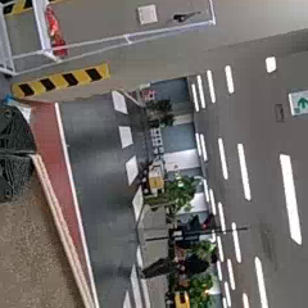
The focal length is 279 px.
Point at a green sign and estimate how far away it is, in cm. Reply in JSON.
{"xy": [303, 102], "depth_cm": 274.0}
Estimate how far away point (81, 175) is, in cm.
363.2
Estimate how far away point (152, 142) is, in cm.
1201.5
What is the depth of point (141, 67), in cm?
206.5
